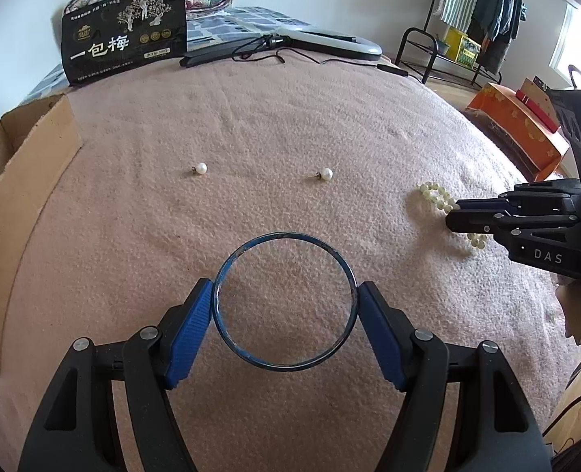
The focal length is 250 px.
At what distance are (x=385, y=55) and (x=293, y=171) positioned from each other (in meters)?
2.236

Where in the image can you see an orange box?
[518,122]

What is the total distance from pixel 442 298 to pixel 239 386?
13.6 cm

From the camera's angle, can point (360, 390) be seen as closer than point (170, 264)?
Yes

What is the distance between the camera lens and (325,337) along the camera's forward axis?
124 mm

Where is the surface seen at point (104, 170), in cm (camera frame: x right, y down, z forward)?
(-16.0, -5.3, 16.6)

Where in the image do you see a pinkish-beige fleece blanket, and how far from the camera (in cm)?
[283, 117], 22.9 cm

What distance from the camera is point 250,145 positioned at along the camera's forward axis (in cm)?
19.9

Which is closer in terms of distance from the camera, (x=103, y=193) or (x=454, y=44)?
(x=103, y=193)

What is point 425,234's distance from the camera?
171 millimetres

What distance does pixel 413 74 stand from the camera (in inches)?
55.55

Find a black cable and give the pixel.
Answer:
(303, 54)

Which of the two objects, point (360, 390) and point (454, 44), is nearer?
point (360, 390)

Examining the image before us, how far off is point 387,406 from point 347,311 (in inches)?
2.44

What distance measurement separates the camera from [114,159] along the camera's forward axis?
0.573ft

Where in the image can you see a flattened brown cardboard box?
(11,206)

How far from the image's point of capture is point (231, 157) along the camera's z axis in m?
0.189

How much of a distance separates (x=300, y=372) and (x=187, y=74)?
1.231 ft

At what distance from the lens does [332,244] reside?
0.513ft

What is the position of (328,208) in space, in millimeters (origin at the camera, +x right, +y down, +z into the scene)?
(26, -19, 172)

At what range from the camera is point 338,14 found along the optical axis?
1226 millimetres

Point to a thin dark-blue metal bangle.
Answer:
(283, 302)

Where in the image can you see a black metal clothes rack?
[430, 5]
